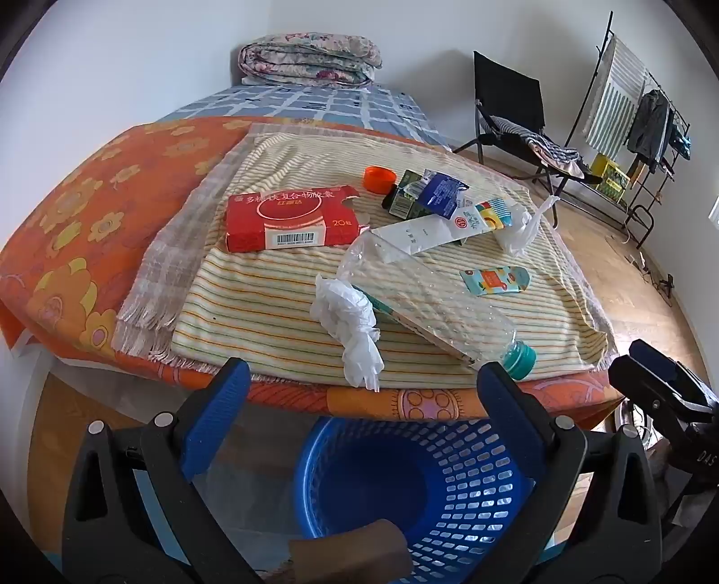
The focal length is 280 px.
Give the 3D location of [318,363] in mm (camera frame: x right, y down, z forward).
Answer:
(-32, 61, 205)

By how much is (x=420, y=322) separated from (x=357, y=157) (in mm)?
332

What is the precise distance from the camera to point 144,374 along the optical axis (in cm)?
17.1

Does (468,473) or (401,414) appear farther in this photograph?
(468,473)

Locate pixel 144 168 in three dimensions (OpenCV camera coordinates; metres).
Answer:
(-0.404, -0.215, 0.366)

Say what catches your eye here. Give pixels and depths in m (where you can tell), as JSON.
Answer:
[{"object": "blue basket", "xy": [472, 489], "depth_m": 0.283}, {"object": "striped towel", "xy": [269, 305], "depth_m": 0.228}, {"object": "clear bottle", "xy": [431, 305]}]

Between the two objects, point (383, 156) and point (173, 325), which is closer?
point (173, 325)

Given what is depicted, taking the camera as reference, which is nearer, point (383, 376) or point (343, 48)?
point (383, 376)

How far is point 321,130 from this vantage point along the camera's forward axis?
0.505m

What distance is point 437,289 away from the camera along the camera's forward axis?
276 millimetres

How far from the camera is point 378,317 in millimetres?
244

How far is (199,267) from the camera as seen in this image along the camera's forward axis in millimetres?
232

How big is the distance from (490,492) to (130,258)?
518 mm

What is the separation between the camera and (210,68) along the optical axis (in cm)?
83.2

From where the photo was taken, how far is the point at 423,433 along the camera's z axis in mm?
374

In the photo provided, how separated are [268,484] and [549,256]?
618 mm

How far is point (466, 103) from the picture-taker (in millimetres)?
1535

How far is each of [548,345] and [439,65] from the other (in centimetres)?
190.5
